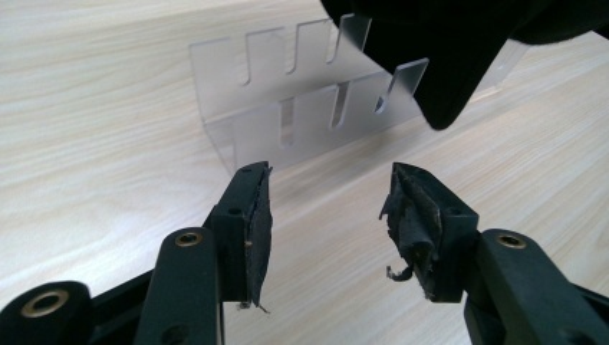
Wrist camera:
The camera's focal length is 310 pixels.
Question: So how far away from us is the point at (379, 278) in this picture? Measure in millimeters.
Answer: 192 millimeters

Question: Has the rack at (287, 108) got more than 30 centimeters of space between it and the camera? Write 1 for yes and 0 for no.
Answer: 0

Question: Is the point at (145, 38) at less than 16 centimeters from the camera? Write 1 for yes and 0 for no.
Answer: 0

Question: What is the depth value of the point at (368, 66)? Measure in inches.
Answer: 11.6 inches

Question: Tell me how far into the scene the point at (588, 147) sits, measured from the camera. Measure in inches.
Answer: 11.5 inches

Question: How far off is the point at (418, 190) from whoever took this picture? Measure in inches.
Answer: 3.5 inches

